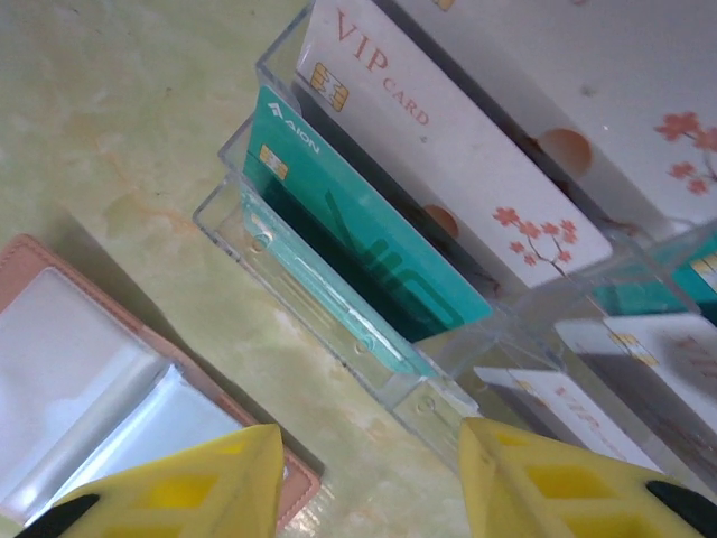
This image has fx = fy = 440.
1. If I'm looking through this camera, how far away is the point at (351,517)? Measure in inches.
7.5 inches, roughly.
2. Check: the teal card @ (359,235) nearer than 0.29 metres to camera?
Yes.
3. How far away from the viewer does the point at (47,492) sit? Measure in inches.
I'd estimate 7.3 inches.
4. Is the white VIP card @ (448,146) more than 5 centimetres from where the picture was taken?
Yes.
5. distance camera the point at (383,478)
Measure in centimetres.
It's roughly 19.0 centimetres from the lens.
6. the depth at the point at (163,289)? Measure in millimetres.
Estimated at 186 millimetres.
